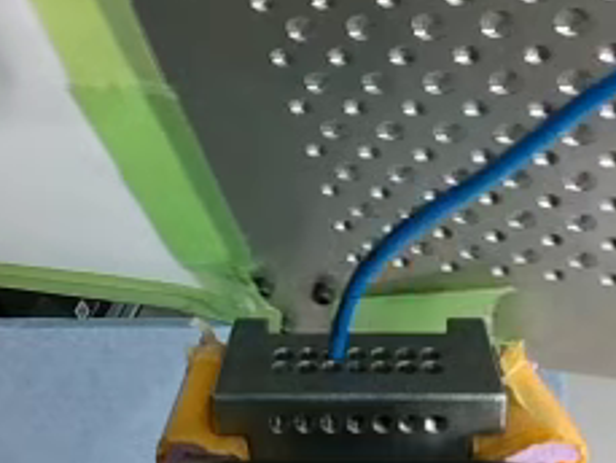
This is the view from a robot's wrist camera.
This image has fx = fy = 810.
How far is the point at (106, 345) from where the picture was taken? Round it.

approximately 44 cm

How far is the point at (523, 246) from where the picture was taken? Round it.

approximately 30 cm

How far is the point at (555, 144) from where the picture was taken? Round it.

approximately 26 cm

How far is the point at (326, 246) from where the picture was taken? Round it.

approximately 34 cm

How far is the point at (117, 176) from where the picture was taken? Round it.

approximately 35 cm

How far is the point at (76, 39) from where the picture was taken? Round it.

approximately 29 cm

What's the distance to the point at (601, 273) from the camera position? Round it.

approximately 30 cm

Could you work out the distance between the point at (117, 176) and the point at (76, 39)? Round it.

approximately 7 cm

